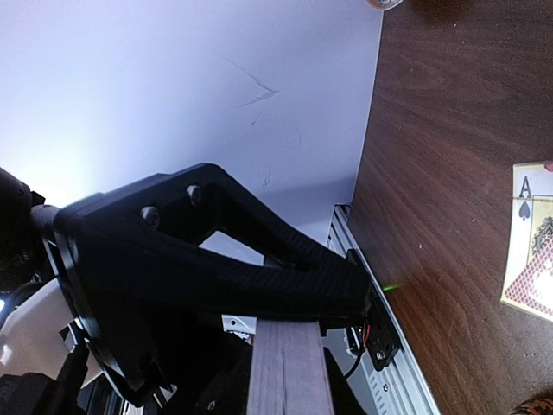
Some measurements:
Tell me the distance from the camera to the spot at <425, 101>.
[a] 275 millimeters [b] 157 millimeters [c] 89 millimeters
-> [a] 275 millimeters
Find the distance between the spot at <153, 283> and the camera.
[a] 226 millimeters [b] 68 millimeters [c] 124 millimeters
-> [b] 68 millimeters
Estimate the camera's range to the spot at <269, 239>.
[a] 185 millimeters [b] 97 millimeters
-> [b] 97 millimeters
How far is the spot at <425, 101> to the spot at <356, 309>?
[a] 494 millimeters [b] 280 millimeters
-> [b] 280 millimeters
What is the depth value of the spot at <356, 309>?
[a] 19 millimeters [b] 72 millimeters [c] 37 millimeters [d] 10 millimeters
-> [b] 72 millimeters
How far do you reckon the spot at <417, 259> is from the spot at <75, 309>?
[a] 308 millimeters [b] 506 millimeters [c] 830 millimeters [d] 188 millimeters
-> [a] 308 millimeters
I need to know which of the spot at <75, 309> and the spot at <417, 259> is farther from the camera.
[a] the spot at <417, 259> [b] the spot at <75, 309>
-> [a] the spot at <417, 259>
